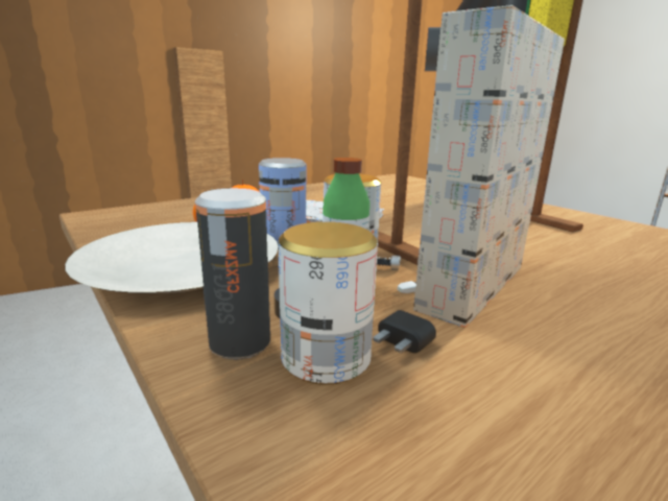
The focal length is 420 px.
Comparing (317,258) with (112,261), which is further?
(112,261)

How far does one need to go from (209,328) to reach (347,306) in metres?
0.124

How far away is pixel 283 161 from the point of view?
1.900 ft

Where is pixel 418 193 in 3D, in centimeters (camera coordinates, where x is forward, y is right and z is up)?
(98.1, 19.8, 13.4)

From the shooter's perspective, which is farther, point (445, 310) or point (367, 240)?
point (445, 310)

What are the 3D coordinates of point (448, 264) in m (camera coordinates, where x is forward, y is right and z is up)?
(0.393, 0.108, -0.013)

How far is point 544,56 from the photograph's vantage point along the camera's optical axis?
408 mm

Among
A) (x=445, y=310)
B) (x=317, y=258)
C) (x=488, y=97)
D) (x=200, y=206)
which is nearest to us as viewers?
(x=317, y=258)

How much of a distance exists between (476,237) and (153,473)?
4.512 feet

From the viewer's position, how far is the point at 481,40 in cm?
32.6

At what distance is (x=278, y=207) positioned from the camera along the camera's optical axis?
572 mm

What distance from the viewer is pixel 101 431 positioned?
1.472 meters

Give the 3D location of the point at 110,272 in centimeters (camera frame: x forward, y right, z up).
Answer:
(48.8, -26.3, -2.6)

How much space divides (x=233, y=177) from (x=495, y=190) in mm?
2638

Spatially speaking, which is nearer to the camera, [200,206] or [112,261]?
[200,206]

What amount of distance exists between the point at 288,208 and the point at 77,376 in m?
1.671

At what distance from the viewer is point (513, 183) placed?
0.420 m

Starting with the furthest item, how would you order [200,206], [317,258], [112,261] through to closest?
[112,261]
[200,206]
[317,258]

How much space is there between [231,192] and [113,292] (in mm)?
227

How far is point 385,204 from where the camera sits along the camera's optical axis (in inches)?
34.45

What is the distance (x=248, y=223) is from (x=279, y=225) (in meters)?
0.275

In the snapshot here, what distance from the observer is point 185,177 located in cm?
269.7

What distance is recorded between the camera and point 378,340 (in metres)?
0.354
